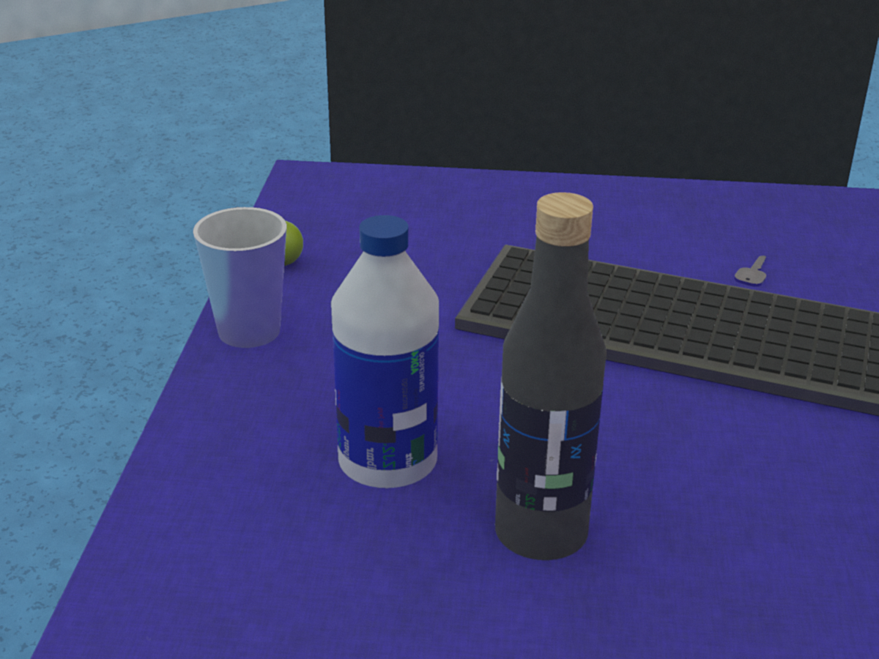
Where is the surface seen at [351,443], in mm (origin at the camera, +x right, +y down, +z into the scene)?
(-58, 75, 798)

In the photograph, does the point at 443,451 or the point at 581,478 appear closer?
the point at 581,478

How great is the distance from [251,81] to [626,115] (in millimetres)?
1808

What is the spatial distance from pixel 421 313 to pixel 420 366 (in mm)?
37

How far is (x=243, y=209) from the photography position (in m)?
0.95

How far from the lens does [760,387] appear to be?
2.954 ft

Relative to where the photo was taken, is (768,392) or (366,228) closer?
(366,228)

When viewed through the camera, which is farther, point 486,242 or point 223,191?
point 223,191

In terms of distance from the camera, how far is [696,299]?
38.76 inches

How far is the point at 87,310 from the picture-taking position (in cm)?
220.4

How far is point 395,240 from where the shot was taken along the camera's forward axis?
0.73 m

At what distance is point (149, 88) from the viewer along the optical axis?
122.76 inches

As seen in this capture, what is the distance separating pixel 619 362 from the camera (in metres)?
0.93

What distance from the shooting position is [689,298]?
3.232 feet

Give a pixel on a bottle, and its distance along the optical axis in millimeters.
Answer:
[551,393], 682 millimeters

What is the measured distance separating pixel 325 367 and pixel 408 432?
0.525 ft

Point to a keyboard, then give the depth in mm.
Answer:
(705, 330), 947 mm

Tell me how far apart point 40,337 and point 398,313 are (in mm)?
1542

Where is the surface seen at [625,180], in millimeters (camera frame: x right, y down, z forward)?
(187, -149, 1210)
